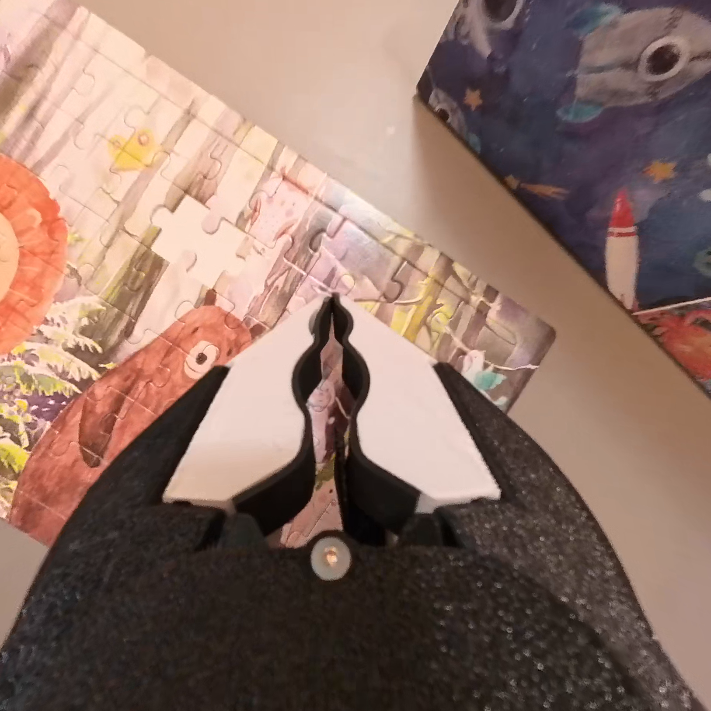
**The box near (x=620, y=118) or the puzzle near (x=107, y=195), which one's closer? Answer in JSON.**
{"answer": "box"}

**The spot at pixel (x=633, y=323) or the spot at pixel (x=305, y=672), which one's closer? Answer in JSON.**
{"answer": "spot at pixel (x=305, y=672)"}

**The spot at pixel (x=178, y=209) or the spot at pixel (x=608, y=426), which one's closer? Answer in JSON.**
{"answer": "spot at pixel (x=178, y=209)"}

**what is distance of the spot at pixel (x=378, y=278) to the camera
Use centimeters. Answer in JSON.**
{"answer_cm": 16.7}

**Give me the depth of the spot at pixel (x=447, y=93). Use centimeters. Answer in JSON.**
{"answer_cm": 15.1}

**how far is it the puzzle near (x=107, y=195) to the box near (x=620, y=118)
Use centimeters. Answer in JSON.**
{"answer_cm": 20.7}

